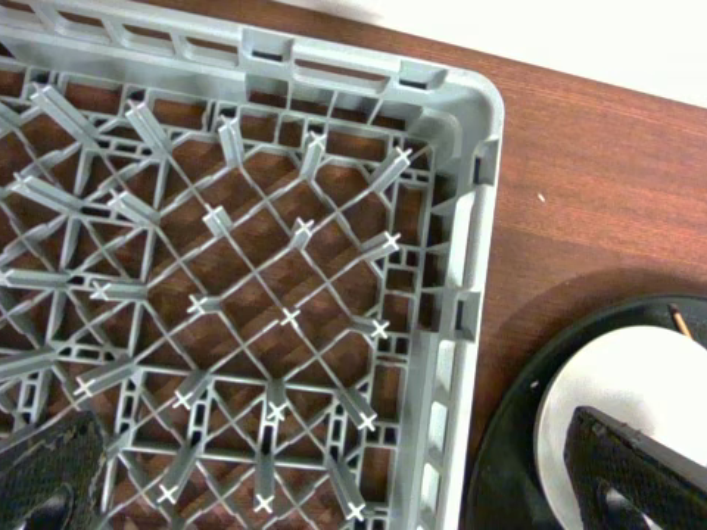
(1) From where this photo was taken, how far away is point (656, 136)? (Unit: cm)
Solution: 43.4 centimeters.
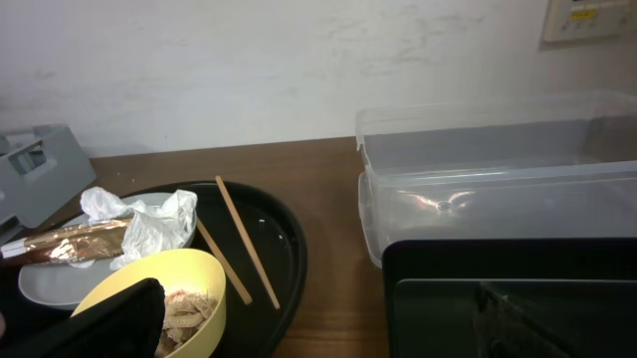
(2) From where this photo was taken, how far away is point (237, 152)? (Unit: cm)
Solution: 61.0 centimeters.
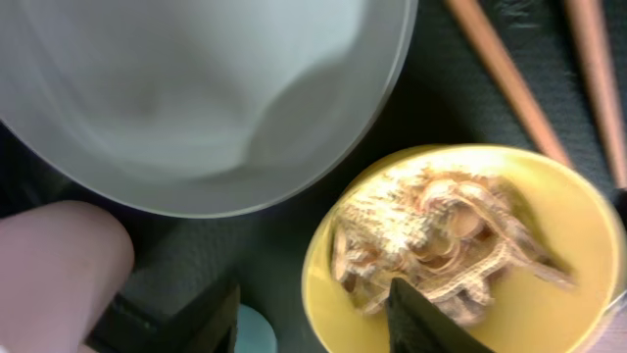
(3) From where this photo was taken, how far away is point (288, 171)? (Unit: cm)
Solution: 15.1 centimeters.
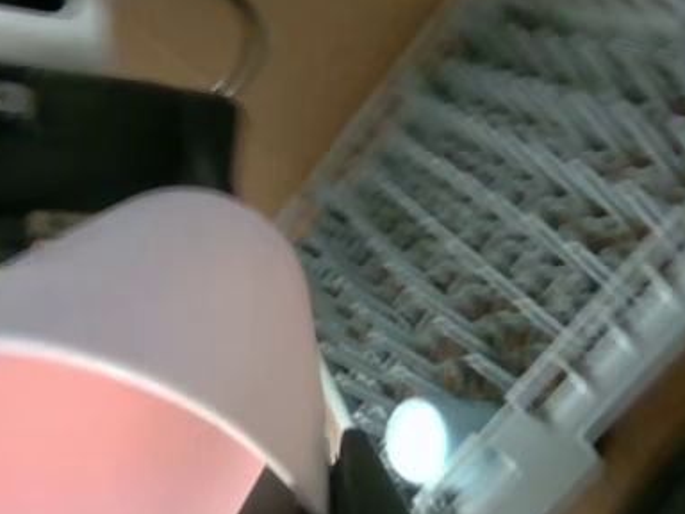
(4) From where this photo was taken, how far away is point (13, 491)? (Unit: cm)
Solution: 10.9 centimeters.
